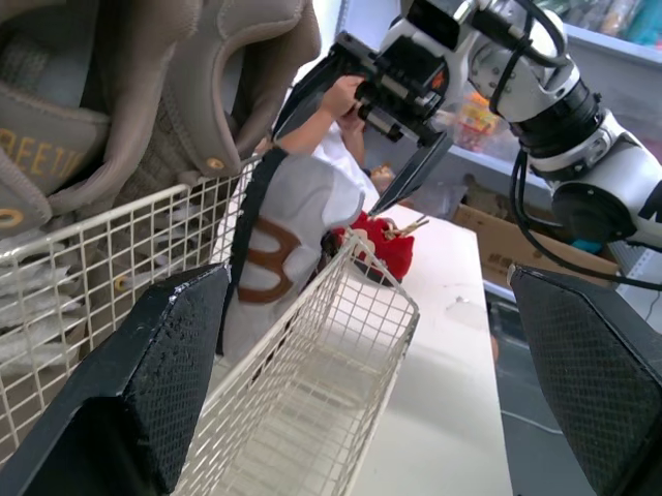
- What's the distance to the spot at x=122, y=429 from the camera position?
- Roughly 0.057 metres from the viewpoint.
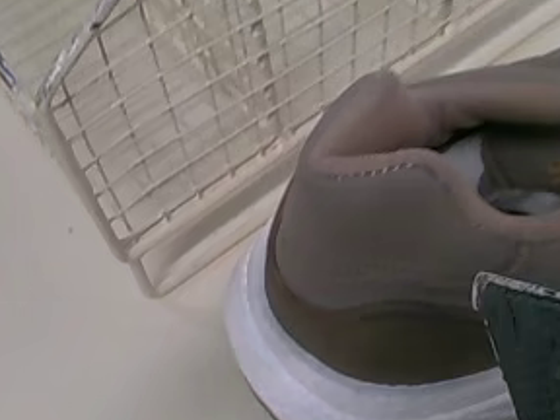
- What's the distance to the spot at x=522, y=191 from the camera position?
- Roughly 0.183 metres from the viewpoint.
